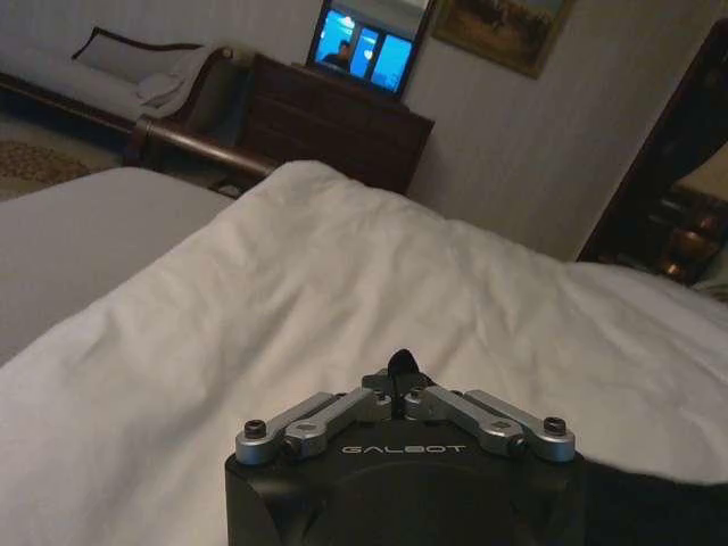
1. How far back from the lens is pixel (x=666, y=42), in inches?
119.3 inches.
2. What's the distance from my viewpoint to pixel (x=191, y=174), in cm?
269.2 centimetres.
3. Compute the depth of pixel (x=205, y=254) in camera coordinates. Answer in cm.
58.6 centimetres.
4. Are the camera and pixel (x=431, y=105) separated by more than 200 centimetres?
Yep.
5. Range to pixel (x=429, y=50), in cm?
306.1 centimetres.
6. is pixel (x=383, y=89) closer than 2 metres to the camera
Nope.
